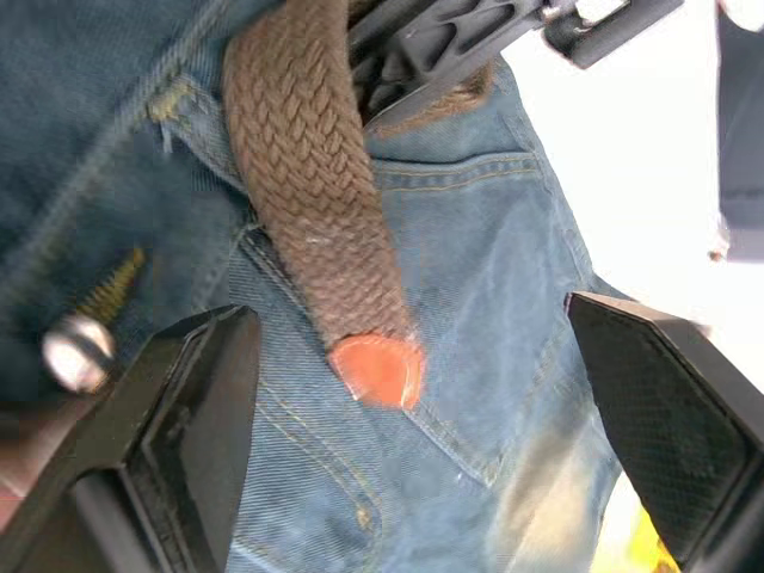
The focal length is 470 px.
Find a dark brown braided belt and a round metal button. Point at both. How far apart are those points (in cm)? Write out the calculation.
Dark brown braided belt: at (313, 167), depth ≈ 11.1 cm
Round metal button: at (79, 351), depth ≈ 9.2 cm
Offset across the image ≈ 5.9 cm
Depth offset = 11.1 - 9.2 = 1.9 cm
Total distance = √(offset across the image² + depth offset²) = √(5.9² + 1.9²) = 6.2 cm
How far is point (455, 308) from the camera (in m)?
0.209
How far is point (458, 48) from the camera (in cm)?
12.1
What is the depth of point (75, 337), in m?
0.093
